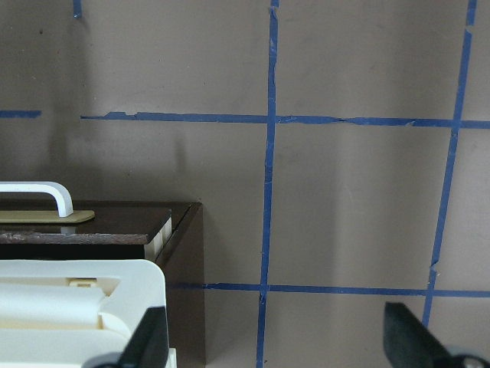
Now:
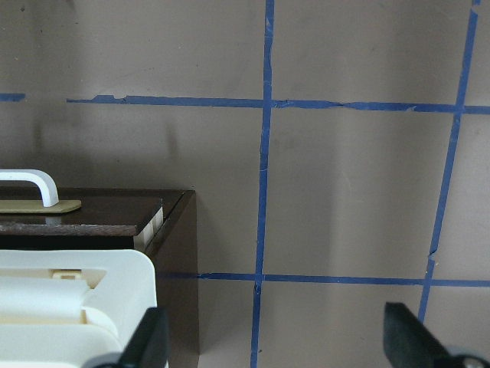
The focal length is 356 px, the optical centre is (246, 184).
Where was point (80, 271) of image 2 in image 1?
[95, 279]
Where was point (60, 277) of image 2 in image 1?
[77, 285]
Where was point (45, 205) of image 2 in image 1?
[60, 215]
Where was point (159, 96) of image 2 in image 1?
[168, 112]
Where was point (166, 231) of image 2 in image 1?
[175, 242]
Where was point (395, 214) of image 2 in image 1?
[396, 225]
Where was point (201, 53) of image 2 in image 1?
[208, 72]
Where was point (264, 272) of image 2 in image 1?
[269, 283]
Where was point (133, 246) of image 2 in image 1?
[144, 255]
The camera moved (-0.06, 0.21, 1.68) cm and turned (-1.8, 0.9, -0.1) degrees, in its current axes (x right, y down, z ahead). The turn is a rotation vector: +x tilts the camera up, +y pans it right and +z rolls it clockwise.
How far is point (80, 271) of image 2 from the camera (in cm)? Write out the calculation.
In image 1: (95, 279)
Lens distortion: small
Corrected for the turn = (95, 279) rotated by (1.8, -0.9, 0.1) degrees = (89, 267)
Shift in x = 89 − 80 = 9 px, too small to triangulate
Estimated depth ≈ 23.4 cm
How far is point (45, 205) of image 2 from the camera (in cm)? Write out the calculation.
In image 1: (60, 215)
Lens distortion: small
Corrected for the turn = (60, 215) rotated by (1.8, -0.9, 0.1) degrees = (53, 204)
Shift in x = 53 − 45 = 8 px, too small to triangulate
Estimated depth ≈ 34.2 cm
